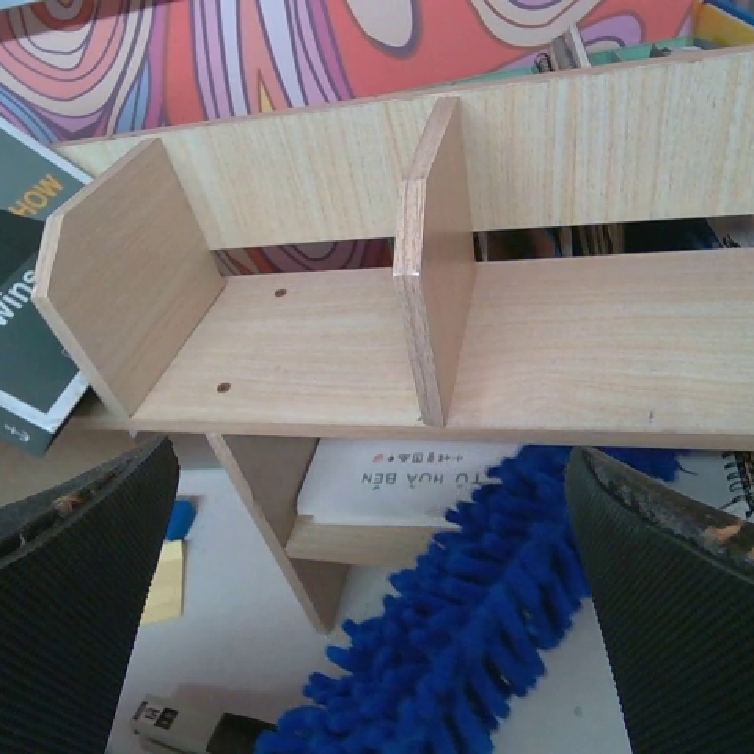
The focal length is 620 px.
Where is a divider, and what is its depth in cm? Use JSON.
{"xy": [435, 263], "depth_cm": 27.4}
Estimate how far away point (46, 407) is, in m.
0.33
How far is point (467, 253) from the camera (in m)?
0.35
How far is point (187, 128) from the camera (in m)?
0.38
